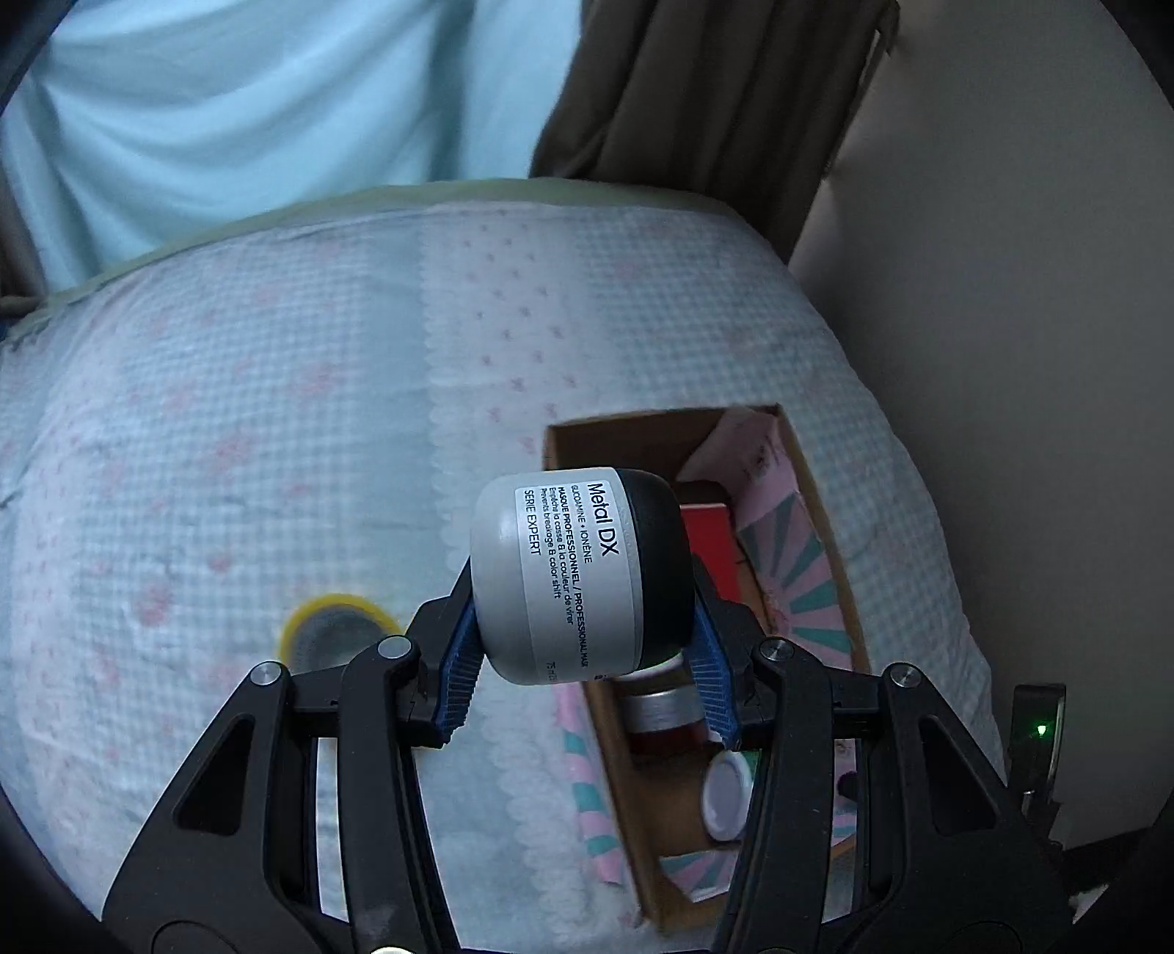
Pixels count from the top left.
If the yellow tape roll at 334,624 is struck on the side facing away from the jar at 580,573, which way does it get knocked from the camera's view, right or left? right
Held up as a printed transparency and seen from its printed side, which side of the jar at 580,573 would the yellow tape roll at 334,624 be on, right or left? left
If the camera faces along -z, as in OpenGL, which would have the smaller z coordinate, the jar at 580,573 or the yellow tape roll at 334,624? the yellow tape roll
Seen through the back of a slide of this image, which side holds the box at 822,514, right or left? left
